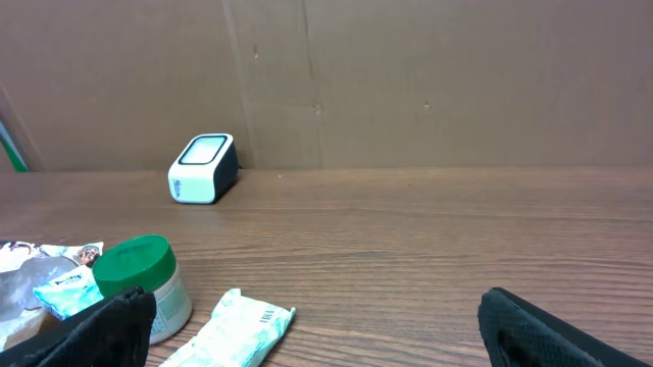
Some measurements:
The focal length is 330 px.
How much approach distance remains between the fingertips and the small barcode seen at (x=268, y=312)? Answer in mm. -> 158 mm
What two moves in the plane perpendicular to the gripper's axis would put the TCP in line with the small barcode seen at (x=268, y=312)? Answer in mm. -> left 52 mm; down 168 mm
